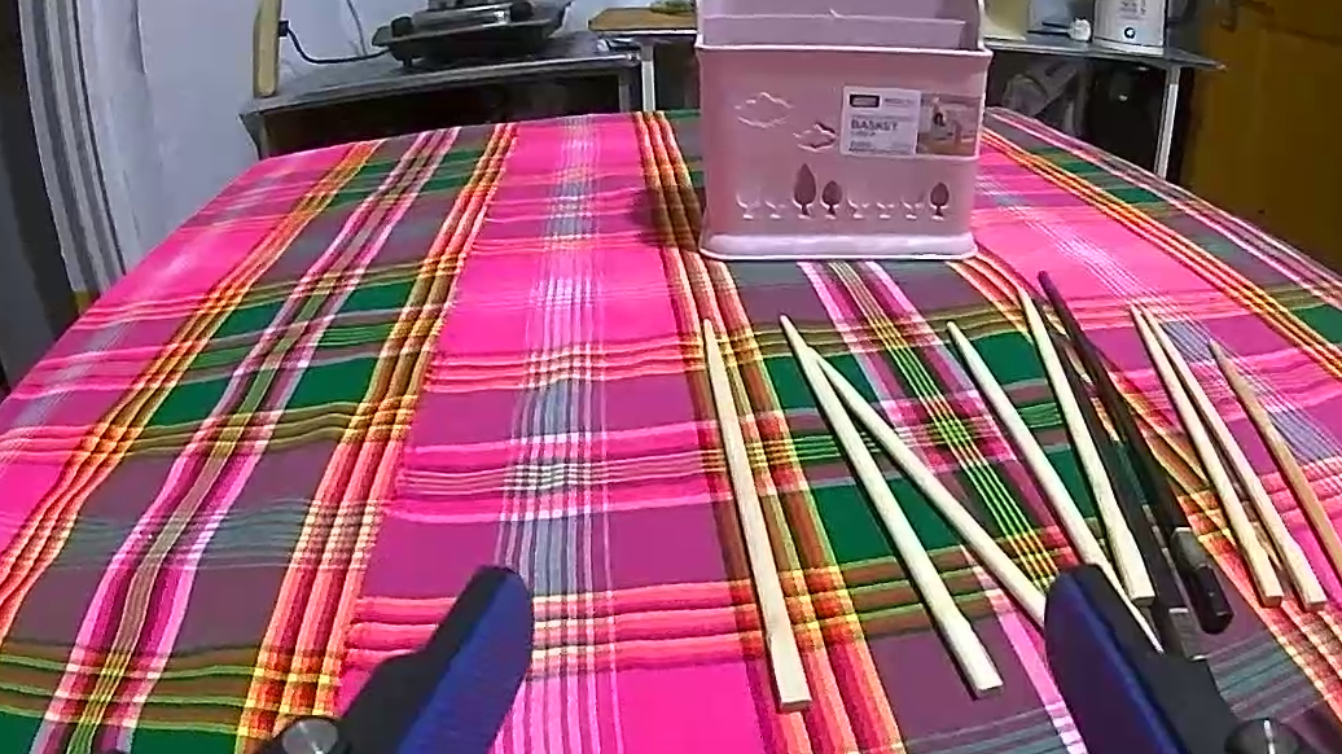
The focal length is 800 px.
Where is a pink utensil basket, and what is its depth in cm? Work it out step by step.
Pixel: (842, 93)
Opposite edges: (704, 120), (981, 120)
Apparent size = 981 − 704 = 277 px
Physical size ≈ 13.6 cm
Depth = focal length × physical size ÷ apparent size = 800 × 13.6 ÷ 277 = 39.3 cm
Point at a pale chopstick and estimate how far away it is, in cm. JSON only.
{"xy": [957, 632], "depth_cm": 18.7}
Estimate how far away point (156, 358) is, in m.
0.305
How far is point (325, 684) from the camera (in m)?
0.164
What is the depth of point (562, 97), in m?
1.299
